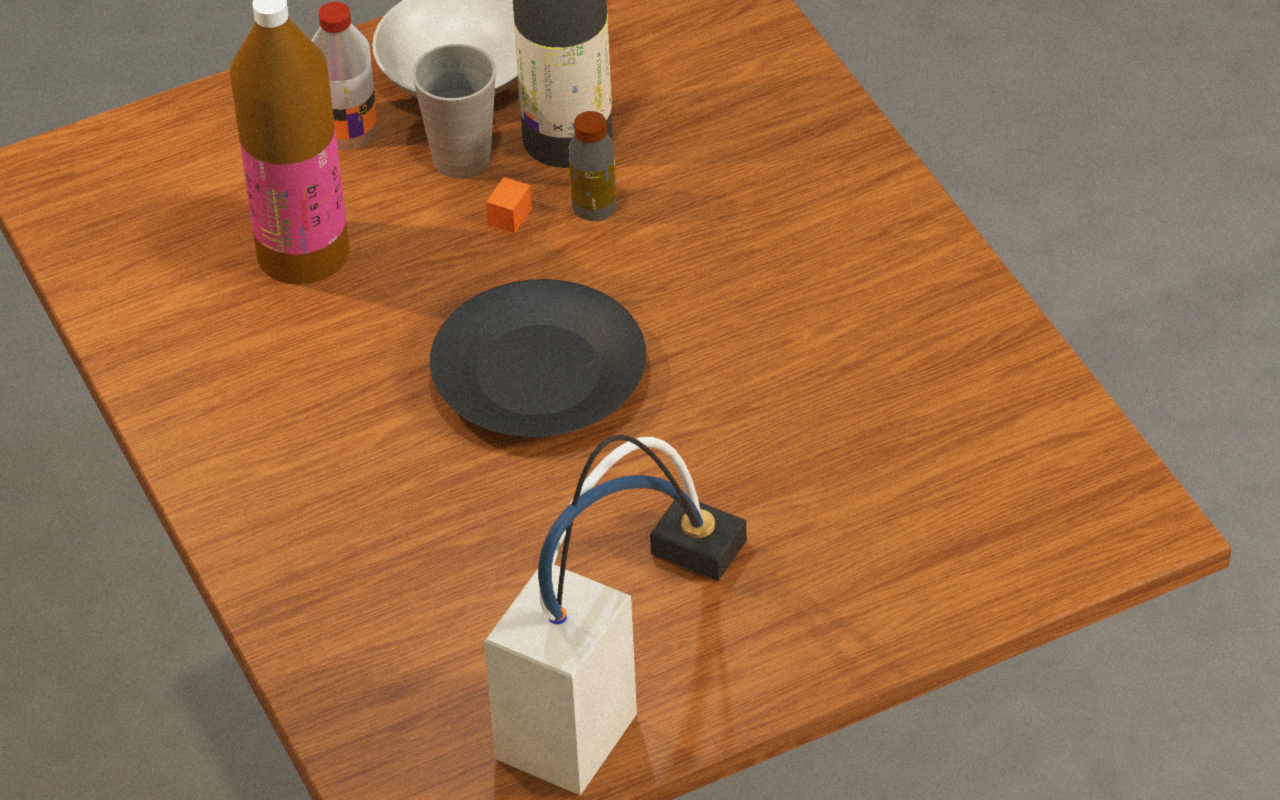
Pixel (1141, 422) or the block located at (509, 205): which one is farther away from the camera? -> pixel (1141, 422)
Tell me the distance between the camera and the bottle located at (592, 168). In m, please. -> 3.57 metres
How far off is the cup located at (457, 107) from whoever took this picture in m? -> 3.58 metres
